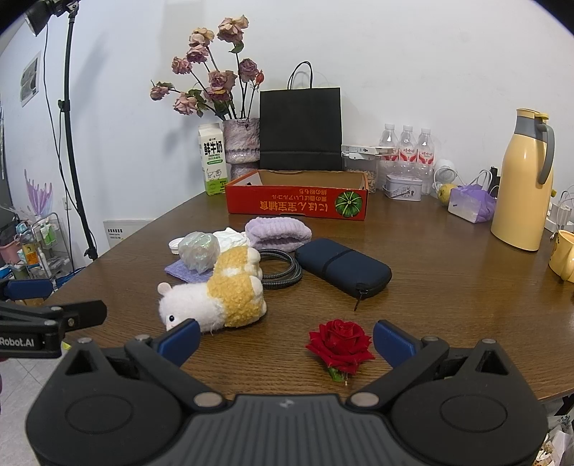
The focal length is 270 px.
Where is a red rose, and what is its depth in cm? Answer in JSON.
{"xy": [341, 343], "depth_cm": 21.8}
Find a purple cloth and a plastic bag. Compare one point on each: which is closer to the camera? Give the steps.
Purple cloth: pixel (286, 233), depth: about 41.1 cm
Plastic bag: pixel (198, 250), depth: about 35.8 cm
Compare the depths: 35.8 < 41.1
Answer: plastic bag
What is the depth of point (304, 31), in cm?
65.2
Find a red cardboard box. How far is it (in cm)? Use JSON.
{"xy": [327, 194], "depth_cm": 55.4}
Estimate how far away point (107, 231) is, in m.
1.243
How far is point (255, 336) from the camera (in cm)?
27.2
